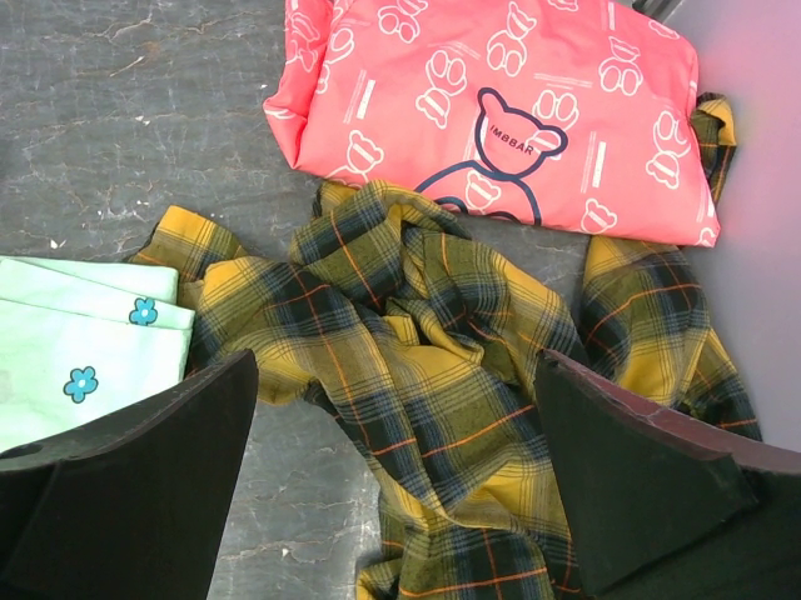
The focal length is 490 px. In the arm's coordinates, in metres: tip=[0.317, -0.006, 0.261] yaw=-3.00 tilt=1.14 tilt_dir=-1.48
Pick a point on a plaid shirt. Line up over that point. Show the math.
Plaid shirt: pixel (396, 321)
Spot straight below the gripper: (364, 393)
Error right in the picture: about 0.025 m
Error up in the picture: about 0.056 m
Picture right, in the arm's axes = (cos(yaw), sin(yaw)) = (cos(-3.00), sin(-3.00)) = (-0.990, -0.141)
Picture up, in the arm's axes = (-sin(yaw), cos(yaw)) = (0.141, -0.990)
Move = error right * picture right + error up * picture up = 0.025 * (-0.990, -0.141) + 0.056 * (0.141, -0.990) = (-0.017, -0.059) m
New position = tip + move = (0.317, -0.006) + (-0.017, -0.059) = (0.300, -0.065) m
Distance to move = sqrt((-0.017)^2 + (-0.059)^2) = 0.061 m
Already lined up (within 0.02 m)? 0.061 >= 0.02, so no
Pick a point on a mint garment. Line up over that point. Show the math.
Mint garment: pixel (90, 346)
Spot straight below the gripper: (364, 393)
Error right in the picture: about -0.201 m
Error up in the picture: about 0.036 m
Picture right, in the arm's axes = (cos(yaw), sin(yaw)) = (cos(-3.00), sin(-3.00)) = (-0.990, -0.141)
Picture up, in the arm's axes = (-sin(yaw), cos(yaw)) = (0.141, -0.990)
Move = error right * picture right + error up * picture up = -0.201 * (-0.990, -0.141) + 0.036 * (0.141, -0.990) = (0.204, -0.007) m
New position = tip + move = (0.317, -0.006) + (0.204, -0.007) = (0.521, -0.013) m
Distance to move = sqrt(0.204^2 + (-0.007)^2) = 0.204 m
Already lined up (within 0.02 m)? 0.204 >= 0.02, so no
